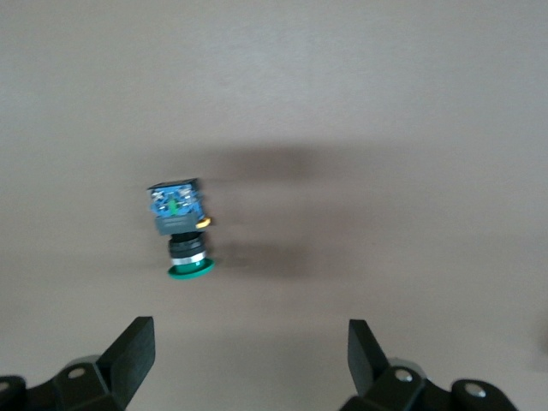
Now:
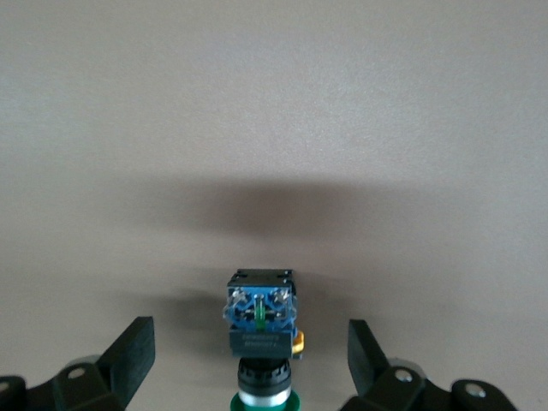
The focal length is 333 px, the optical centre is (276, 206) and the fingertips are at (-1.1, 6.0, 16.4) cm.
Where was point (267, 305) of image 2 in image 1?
[176, 198]
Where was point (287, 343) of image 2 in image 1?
[192, 221]
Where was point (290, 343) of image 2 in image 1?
[194, 221]
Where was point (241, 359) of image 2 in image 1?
[170, 239]
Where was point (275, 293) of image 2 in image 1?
[180, 189]
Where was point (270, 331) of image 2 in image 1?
[179, 215]
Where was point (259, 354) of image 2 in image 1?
[176, 231]
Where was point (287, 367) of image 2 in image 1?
[200, 239]
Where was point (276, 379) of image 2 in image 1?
[191, 246]
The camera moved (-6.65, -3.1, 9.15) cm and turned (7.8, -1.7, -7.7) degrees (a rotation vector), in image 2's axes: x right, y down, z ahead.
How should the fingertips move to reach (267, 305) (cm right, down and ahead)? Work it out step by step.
Same point in image 1: (176, 198)
Lens distortion: small
Without the rotation = (176, 198) rotated by (-7.8, 1.7, 7.7) degrees = (185, 231)
Parallax in x = 185 − 267 = -82 px
Pixels from centre = 185 − 276 = -91 px
Depth = (focal length × move right − pixels from centre × move ahead) ÷ parallax = (333 × (-6.65) − (-91) × 9.15) ÷ (-82) = (-2214.45 − (-832.65)) ÷ (-82) = -1381.8 ÷ (-82) = 16.9 cm
Right of the camera = (x − centre x) × depth ÷ focal length = (267 − 276) × 16.9 ÷ 333 = -0.5 cm
Down from the camera = (y − centre y) × depth ÷ focal length = (305 − 206) × 16.9 ÷ 333 = 5.0 cm
Offset = (right, down, depth) − fingertips = (-0.5, 5.0, 16.9) − (-1.1, 6.0, 16.4) = (0.6, -1.0, 0.5) cm
If I closed now, would that point be between the fingertips? maybe
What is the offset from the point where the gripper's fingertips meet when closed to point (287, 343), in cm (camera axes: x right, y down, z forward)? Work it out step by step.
Same point in image 1: (192, 221)
Lens distortion: small
Without the rotation = (192, 221) rotated by (-7.8, 1.7, 7.7) degrees = (197, 256)
Parallax in x = 197 − 287 = -90 px
Pixels from centre = 197 − 276 = -79 px
Depth = (focal length × move right − pixels from centre × move ahead) ÷ parallax = (333 × (-6.65) − (-79) × 9.15) ÷ (-90) = (-2214.45 − (-722.85)) ÷ (-90) = -1491.6 ÷ (-90) = 16.6 cm
Right of the camera = (x − centre x) × depth ÷ focal length = (287 − 276) × 16.6 ÷ 333 = 0.5 cm
Down from the camera = (y − centre y) × depth ÷ focal length = (343 − 206) × 16.6 ÷ 333 = 6.8 cm
Offset = (right, down, depth) − fingertips = (0.5, 6.8, 16.6) − (-1.1, 6.0, 16.4) = (1.6, 0.8, 0.2) cm
If I closed now, would that point be between the fingertips? yes
